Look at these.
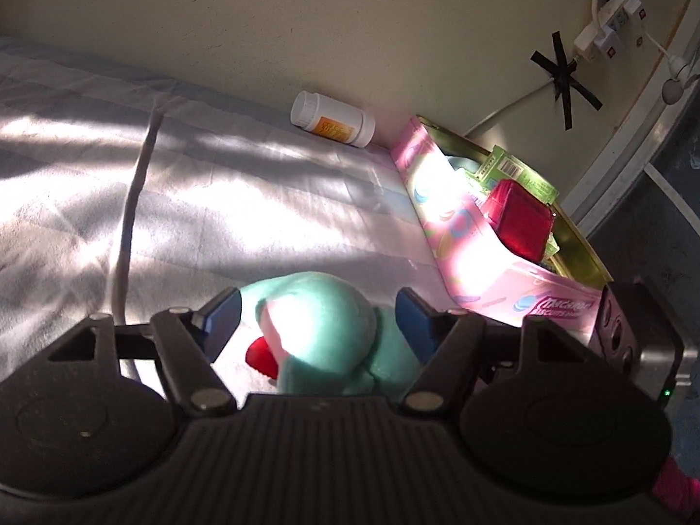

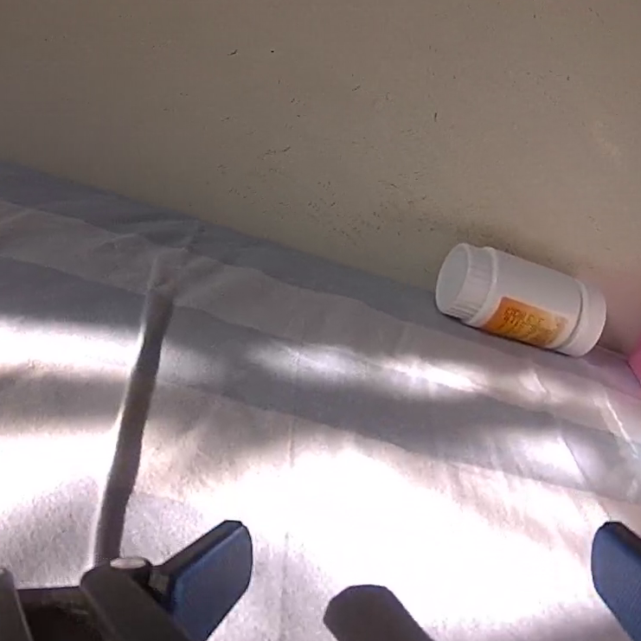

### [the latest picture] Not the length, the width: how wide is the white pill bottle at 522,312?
roughly 1.9 in

